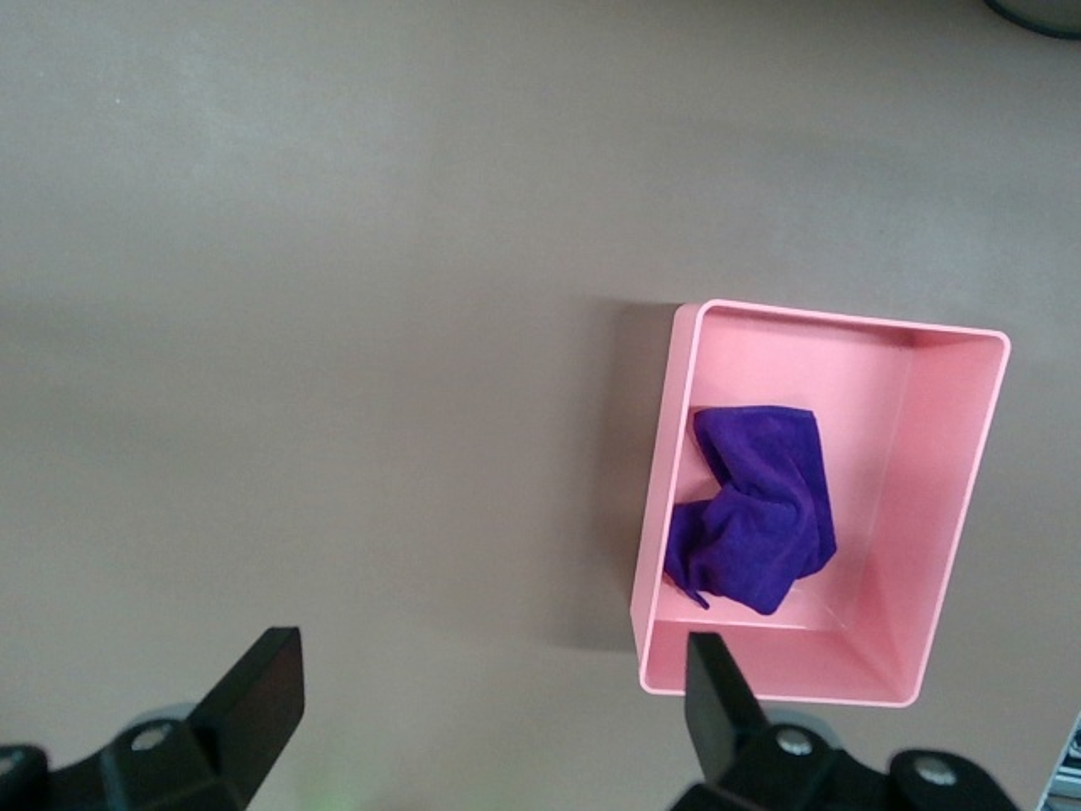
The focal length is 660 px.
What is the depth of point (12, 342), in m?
0.543
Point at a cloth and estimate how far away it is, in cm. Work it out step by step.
Pixel: (740, 544)
Edges: (744, 603), (767, 405)
Apparent size = √((767 - 744)² + (603 - 405)²) = 199 px
Real size ≈ 17.5 cm
Depth = focal length · real size / apparent size = 660 · 17.5 / 199 = 58.0 cm
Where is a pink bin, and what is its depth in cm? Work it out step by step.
Pixel: (899, 392)
Edges: (786, 700), (844, 316)
Apparent size = √((844 - 786)² + (700 - 316)²) = 388 px
Real size ≈ 33.3 cm
Depth = focal length · real size / apparent size = 660 · 33.3 / 388 = 56.6 cm
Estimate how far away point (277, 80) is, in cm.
51.0
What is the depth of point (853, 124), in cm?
53.9
